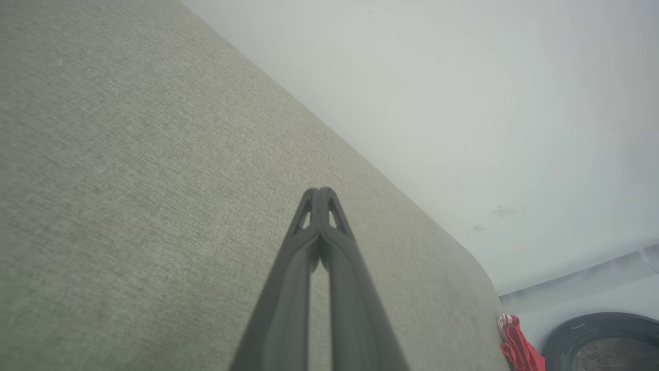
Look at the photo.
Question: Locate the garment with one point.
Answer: (517, 344)

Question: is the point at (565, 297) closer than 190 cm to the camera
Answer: Yes

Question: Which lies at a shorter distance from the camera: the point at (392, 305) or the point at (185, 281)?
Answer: point at (185, 281)

